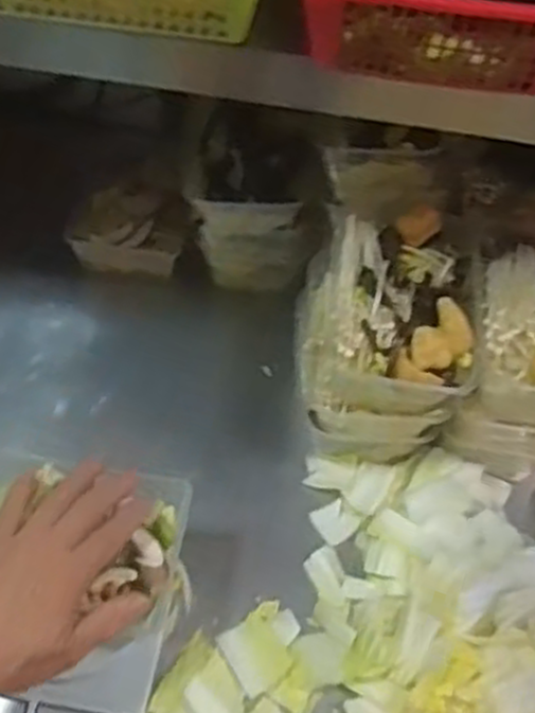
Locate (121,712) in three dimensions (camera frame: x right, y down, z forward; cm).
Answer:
(-10.1, 24.6, 59.2)

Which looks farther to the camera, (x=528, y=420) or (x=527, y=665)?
(x=528, y=420)

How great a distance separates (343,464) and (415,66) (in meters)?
0.35

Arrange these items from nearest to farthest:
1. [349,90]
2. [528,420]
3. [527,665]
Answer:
[527,665], [528,420], [349,90]

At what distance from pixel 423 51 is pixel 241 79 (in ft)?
1.55

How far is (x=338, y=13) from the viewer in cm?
49.7

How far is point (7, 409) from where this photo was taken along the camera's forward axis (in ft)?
2.46

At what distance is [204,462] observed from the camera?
2.437ft

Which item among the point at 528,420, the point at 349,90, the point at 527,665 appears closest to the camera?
the point at 527,665

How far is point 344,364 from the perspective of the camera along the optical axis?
0.62m

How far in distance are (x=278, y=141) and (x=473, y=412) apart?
0.29 metres

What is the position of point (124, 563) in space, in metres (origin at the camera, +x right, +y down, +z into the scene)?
(-0.098, 0.141, 0.583)

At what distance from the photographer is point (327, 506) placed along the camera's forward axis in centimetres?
72.2

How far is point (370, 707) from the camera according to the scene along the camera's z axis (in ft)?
1.98

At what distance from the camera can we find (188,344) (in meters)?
0.82

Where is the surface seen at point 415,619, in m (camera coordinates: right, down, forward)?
(0.110, 0.194, 0.631)

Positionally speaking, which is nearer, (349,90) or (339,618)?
(339,618)

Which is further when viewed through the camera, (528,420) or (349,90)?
(349,90)

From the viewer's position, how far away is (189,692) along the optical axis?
1.992 feet

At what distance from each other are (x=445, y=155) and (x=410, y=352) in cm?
23.1

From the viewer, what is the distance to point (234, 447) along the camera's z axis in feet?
2.47

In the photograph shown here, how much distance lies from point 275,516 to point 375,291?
21.2 centimetres

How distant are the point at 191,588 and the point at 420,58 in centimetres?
42.8
